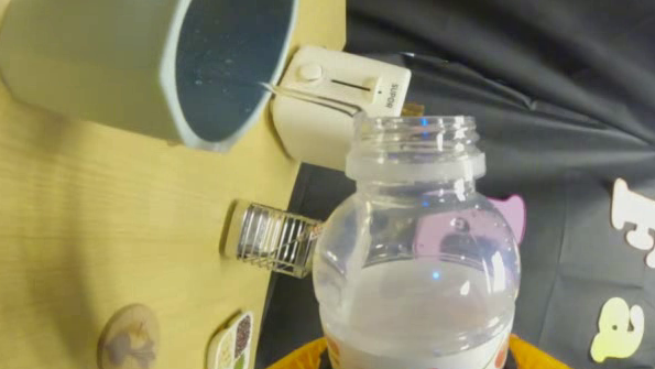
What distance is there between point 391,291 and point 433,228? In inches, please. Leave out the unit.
0.8
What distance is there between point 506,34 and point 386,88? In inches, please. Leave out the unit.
24.1
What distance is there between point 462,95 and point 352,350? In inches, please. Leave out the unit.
39.6
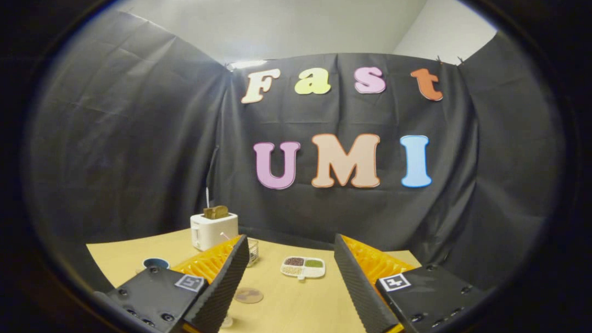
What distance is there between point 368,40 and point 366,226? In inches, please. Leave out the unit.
55.9
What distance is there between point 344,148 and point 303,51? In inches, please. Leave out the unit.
36.7
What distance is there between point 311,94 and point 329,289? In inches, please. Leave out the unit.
42.5
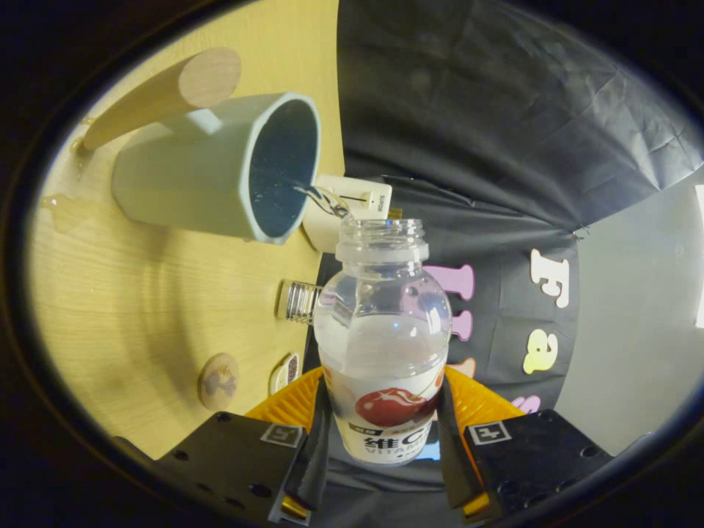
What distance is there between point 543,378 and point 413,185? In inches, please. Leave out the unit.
47.7
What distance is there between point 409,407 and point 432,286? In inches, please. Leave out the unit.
2.6
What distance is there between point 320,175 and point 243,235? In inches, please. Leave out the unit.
19.5
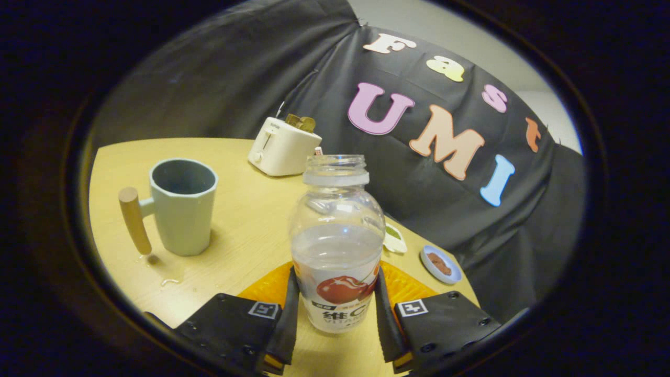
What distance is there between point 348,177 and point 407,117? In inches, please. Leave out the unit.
31.5
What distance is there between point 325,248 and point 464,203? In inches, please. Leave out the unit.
34.0
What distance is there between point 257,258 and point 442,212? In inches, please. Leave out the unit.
32.0
